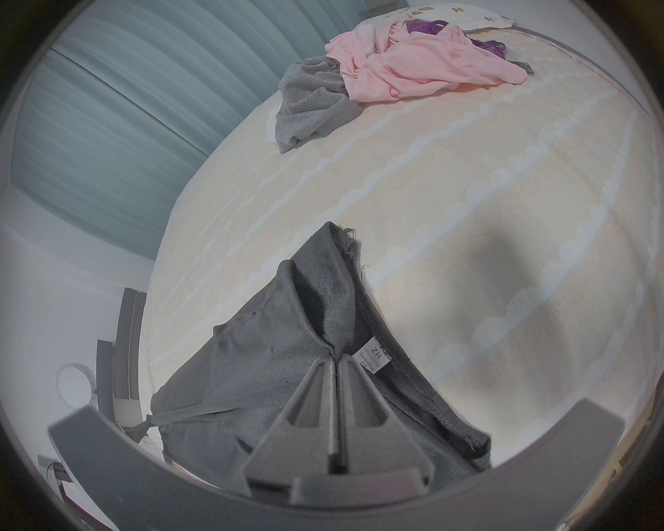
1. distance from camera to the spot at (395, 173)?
Close to 15.0 cm.
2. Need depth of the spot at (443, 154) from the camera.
Maybe 13.1 cm.
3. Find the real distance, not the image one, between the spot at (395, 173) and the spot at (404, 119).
About 9.3 cm.
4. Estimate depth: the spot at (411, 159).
It's 14.5 cm away.
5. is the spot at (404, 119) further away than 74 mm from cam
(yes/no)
Yes
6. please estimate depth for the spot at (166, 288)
41.1 cm or so.
